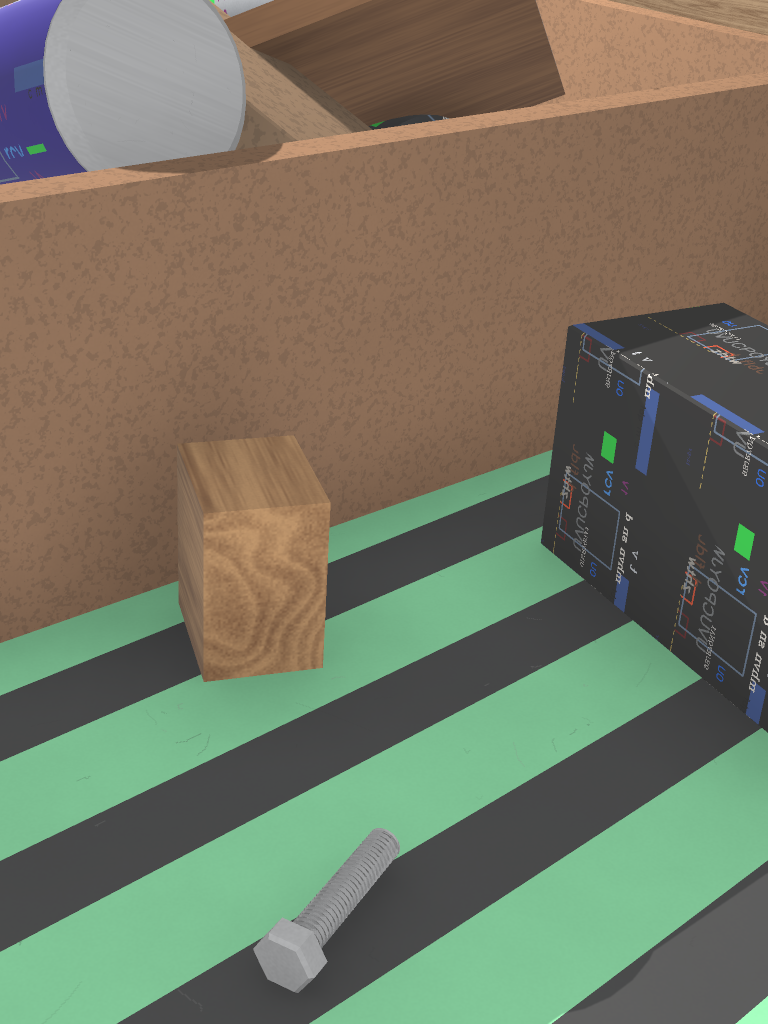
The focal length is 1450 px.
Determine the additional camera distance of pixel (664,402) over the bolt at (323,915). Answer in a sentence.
Pixel (664,402) sits deeper in the scene than the bolt at (323,915), by 3.6 inches.

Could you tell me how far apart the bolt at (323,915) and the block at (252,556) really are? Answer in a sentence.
A straight line from the bolt at (323,915) to the block at (252,556) would be 4.0 inches long.

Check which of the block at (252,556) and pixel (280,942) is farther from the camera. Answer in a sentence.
Of the block at (252,556) and pixel (280,942), the one farther from the camera is the block at (252,556).

